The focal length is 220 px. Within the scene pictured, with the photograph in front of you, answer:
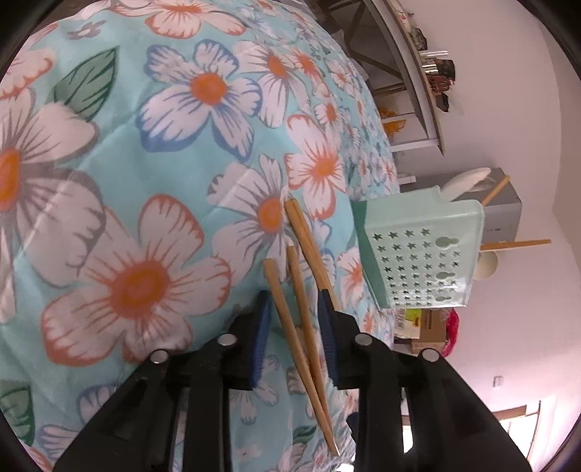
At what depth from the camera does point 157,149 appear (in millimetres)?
61

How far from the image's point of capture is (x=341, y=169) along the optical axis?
6.08 inches

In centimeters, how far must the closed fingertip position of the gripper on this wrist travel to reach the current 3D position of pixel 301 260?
2.6

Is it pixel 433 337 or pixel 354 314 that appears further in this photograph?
pixel 433 337

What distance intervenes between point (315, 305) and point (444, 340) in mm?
1735

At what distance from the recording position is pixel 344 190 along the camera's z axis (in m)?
0.159

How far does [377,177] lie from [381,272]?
6.57 inches

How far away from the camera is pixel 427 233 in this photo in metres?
0.181

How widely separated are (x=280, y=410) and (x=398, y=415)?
0.284 ft

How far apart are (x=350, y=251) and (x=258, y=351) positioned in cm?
12.9

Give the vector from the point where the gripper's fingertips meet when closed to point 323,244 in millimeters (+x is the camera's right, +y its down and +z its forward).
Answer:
(25, -35, 32)

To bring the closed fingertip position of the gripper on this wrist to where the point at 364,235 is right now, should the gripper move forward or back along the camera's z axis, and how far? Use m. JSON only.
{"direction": "forward", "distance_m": 0.083}

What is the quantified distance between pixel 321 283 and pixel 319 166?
3.05 inches

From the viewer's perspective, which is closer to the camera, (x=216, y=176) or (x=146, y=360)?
(x=146, y=360)

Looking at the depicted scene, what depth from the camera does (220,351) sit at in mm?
68

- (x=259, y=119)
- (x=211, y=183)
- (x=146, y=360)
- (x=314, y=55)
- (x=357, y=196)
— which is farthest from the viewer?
(x=357, y=196)

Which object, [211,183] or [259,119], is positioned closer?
[211,183]

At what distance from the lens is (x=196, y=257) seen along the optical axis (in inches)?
3.00

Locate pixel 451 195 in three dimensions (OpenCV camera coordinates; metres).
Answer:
(0.151, -0.046, 0.166)

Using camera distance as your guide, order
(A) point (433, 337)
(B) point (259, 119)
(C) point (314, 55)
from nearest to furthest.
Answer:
(B) point (259, 119) → (C) point (314, 55) → (A) point (433, 337)

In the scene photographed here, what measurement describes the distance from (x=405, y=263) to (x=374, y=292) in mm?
74

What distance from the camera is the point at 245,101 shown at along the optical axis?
9.5 centimetres

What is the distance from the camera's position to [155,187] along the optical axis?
0.062 m

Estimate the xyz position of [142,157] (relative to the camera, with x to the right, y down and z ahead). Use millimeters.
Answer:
(-48, -28, 57)

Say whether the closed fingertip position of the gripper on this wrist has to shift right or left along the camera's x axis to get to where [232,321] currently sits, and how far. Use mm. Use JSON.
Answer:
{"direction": "left", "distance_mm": 24}

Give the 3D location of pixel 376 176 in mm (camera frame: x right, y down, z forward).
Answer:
(136, -108, 326)

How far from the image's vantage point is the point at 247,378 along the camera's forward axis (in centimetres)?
6.1
